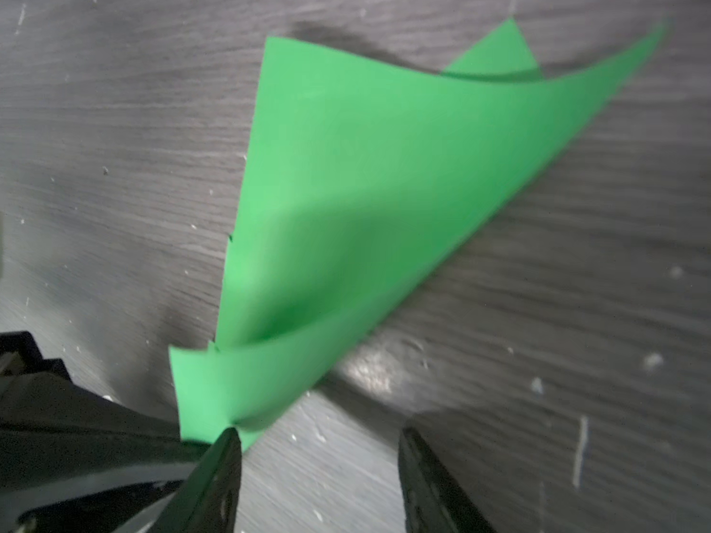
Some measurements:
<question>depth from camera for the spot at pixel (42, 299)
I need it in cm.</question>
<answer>Maybe 20.0 centimeters.</answer>
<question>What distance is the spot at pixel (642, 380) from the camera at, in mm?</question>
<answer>I'd estimate 74 millimeters.</answer>
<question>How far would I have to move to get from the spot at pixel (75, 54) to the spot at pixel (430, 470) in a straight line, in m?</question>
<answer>About 0.221 meters apart.</answer>
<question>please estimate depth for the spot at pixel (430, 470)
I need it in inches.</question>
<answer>3.0 inches.</answer>
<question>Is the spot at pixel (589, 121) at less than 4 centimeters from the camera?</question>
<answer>no</answer>
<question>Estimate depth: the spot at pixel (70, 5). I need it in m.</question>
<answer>Looks like 0.139 meters.</answer>
